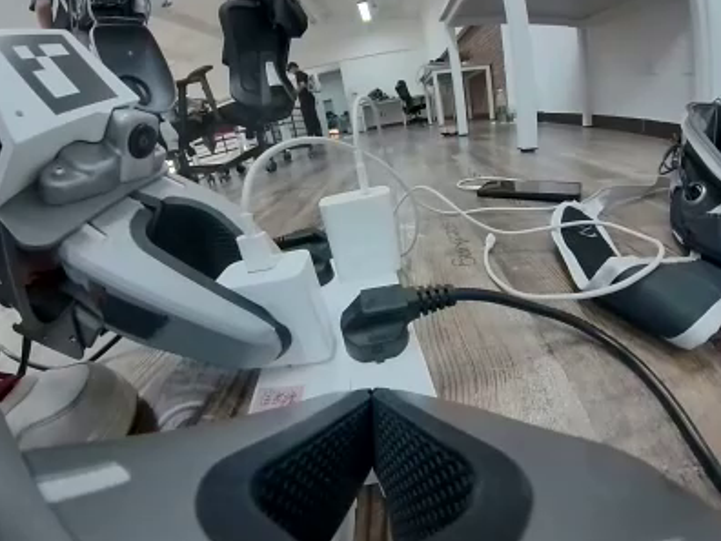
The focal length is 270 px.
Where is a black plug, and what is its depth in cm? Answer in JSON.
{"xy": [375, 319], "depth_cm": 12.9}
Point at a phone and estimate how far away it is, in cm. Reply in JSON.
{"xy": [554, 192], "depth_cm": 36.7}
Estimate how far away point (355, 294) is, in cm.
19.3
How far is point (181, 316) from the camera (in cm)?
8.6
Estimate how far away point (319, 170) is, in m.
1.146
